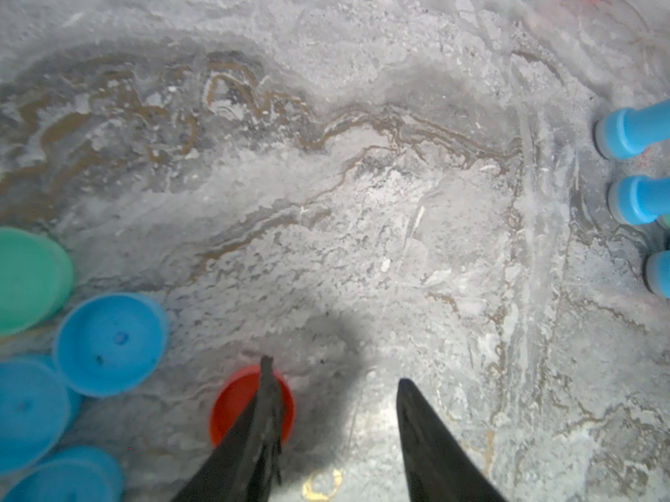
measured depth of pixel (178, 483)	9.2 centimetres.
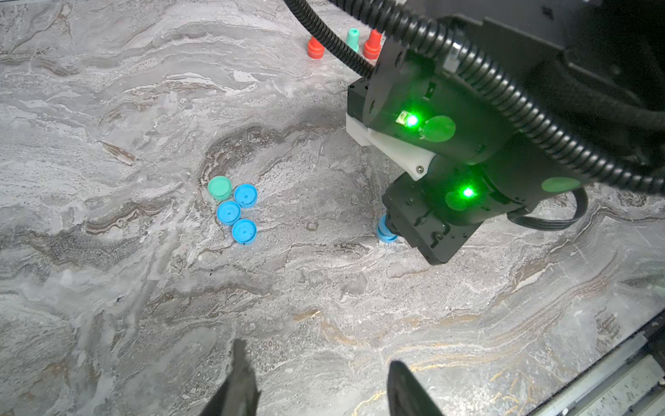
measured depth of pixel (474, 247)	36.0 centimetres.
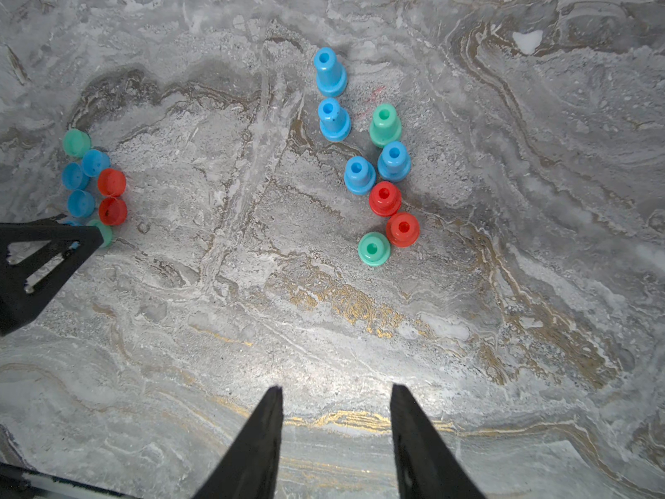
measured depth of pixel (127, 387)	28.3 centimetres.
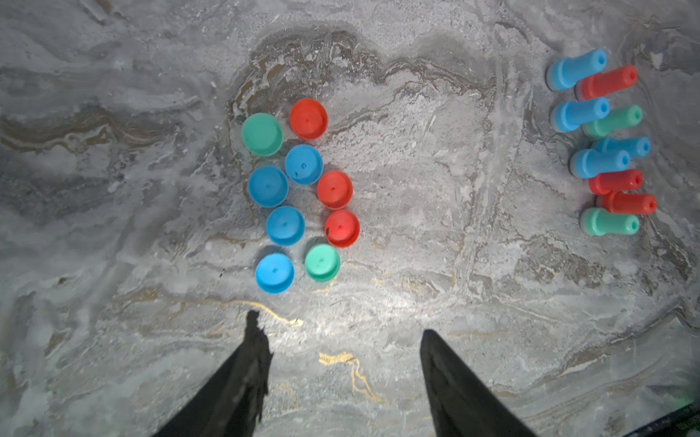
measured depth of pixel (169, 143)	15.6 centimetres.
